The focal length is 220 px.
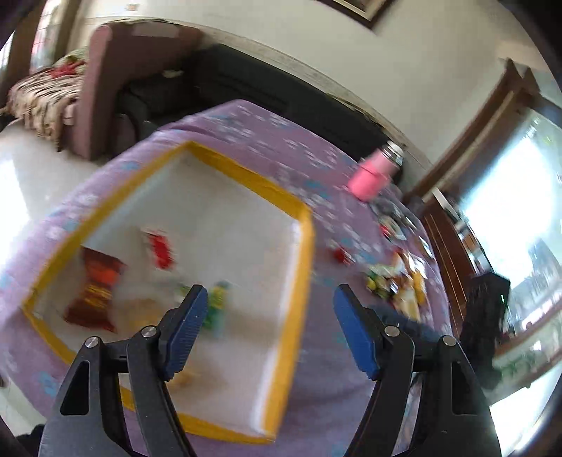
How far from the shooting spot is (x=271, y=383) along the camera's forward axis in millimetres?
178

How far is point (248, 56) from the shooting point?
1.21 metres

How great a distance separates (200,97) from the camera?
4.208 feet

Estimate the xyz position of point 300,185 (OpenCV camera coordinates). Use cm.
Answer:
(6.1, -9.3, 43.4)

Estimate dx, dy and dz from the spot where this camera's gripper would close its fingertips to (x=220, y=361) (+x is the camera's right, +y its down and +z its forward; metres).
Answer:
(-0.047, 0.088, 0.043)

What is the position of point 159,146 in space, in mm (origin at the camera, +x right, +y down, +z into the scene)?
(-182, -139, 304)

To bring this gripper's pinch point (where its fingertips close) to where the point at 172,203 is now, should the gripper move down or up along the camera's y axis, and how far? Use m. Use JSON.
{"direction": "up", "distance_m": 0.071}

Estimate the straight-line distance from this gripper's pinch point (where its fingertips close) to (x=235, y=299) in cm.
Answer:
10.9

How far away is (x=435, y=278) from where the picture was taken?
48.1 centimetres

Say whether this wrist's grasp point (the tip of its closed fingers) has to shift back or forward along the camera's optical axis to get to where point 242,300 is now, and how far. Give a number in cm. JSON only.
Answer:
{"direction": "forward", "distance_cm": 9.7}

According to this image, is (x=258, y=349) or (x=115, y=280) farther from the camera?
(x=258, y=349)

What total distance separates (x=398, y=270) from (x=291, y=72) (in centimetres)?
164.0

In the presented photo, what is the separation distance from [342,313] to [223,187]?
0.887ft

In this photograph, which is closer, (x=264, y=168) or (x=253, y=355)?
(x=253, y=355)

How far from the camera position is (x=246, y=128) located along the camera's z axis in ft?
1.68

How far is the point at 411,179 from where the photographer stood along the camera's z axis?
5.464 feet

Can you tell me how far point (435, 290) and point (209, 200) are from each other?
61.0 centimetres

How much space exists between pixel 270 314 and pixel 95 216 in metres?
0.21

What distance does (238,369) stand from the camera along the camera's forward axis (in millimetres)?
176

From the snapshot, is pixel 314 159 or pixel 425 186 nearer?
pixel 314 159

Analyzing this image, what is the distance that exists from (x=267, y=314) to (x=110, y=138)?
149.1 cm

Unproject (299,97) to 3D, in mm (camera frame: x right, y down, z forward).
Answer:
(206, -945, 1322)

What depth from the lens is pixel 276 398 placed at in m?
0.16

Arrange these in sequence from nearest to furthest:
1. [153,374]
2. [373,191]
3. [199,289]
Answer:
[153,374]
[199,289]
[373,191]

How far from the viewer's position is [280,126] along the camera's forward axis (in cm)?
63.8

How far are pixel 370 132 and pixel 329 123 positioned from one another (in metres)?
0.34

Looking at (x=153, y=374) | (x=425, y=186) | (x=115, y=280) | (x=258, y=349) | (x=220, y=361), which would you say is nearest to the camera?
(x=153, y=374)
